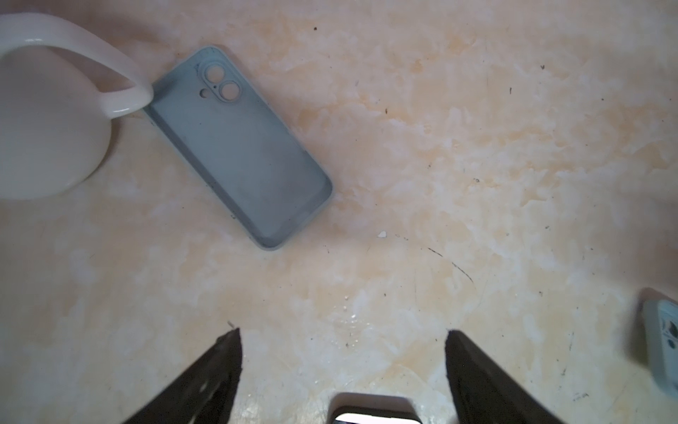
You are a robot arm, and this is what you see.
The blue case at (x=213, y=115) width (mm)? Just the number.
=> 74
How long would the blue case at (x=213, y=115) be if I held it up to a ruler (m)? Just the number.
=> 0.152
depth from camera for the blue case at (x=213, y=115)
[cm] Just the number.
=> 18.9
